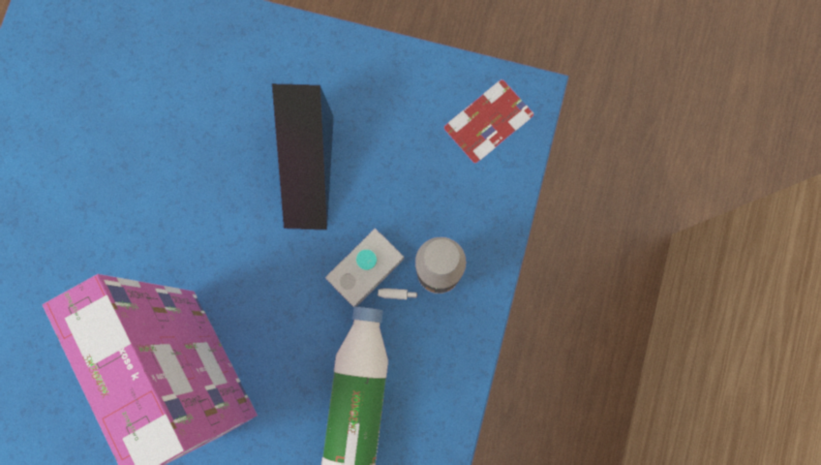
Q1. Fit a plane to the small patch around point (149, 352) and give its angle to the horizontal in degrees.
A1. 90°.

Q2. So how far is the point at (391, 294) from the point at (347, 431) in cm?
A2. 14.5 cm.

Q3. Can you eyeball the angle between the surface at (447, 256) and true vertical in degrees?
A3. 90°.

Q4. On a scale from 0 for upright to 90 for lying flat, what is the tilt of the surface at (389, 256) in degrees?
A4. 90°.

